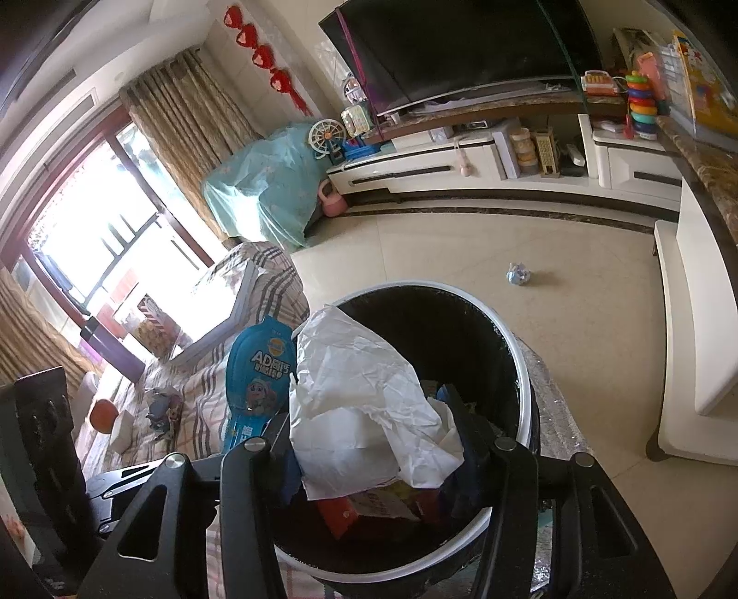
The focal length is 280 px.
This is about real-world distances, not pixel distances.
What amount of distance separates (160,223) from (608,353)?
4.41 metres

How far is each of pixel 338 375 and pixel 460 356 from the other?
144mm

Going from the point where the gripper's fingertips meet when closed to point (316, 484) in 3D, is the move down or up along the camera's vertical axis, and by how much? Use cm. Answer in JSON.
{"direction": "down", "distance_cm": 1.9}

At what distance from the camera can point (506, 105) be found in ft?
2.46

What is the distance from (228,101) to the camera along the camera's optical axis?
1.83m

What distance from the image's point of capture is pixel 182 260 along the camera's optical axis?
3.23m

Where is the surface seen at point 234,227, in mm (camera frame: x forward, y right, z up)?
(2076, -1167, 738)

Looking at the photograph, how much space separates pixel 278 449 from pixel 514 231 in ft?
3.62

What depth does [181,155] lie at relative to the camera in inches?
68.41

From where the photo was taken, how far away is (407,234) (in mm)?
1290

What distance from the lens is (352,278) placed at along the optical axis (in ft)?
4.17

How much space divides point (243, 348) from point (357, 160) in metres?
1.64

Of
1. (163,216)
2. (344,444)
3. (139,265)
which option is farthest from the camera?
(139,265)

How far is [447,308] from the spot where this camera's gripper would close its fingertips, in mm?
89

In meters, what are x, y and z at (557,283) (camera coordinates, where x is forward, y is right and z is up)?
(0.721, 0.545, 0.099)

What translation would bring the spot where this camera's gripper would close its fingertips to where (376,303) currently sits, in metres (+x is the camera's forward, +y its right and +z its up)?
(0.095, 0.000, 0.047)

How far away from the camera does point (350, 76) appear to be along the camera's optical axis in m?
1.27

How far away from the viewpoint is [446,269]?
1.01m

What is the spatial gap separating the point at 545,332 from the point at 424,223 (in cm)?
83.1

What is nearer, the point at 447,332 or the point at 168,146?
the point at 447,332

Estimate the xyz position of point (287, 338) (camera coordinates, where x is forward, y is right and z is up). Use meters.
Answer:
(0.163, -0.052, -0.013)

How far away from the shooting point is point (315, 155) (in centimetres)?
163.3

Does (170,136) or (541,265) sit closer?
(541,265)

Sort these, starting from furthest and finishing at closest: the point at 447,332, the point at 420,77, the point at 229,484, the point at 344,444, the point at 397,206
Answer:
1. the point at 397,206
2. the point at 420,77
3. the point at 447,332
4. the point at 344,444
5. the point at 229,484

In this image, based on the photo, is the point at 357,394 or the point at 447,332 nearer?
the point at 357,394

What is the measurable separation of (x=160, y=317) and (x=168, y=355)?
0.08 meters

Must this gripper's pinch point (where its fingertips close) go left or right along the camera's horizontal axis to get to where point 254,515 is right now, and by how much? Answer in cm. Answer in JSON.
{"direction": "left", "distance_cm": 2.8}
